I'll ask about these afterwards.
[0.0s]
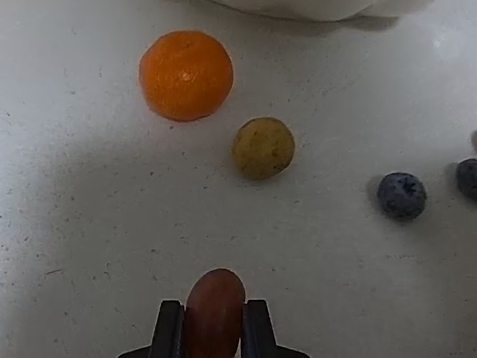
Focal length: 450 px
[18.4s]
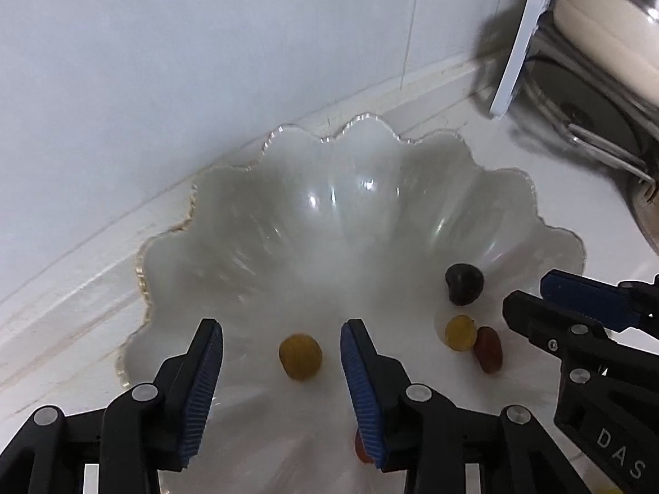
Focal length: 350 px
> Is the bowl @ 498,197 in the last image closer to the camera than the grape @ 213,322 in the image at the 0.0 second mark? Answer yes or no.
no
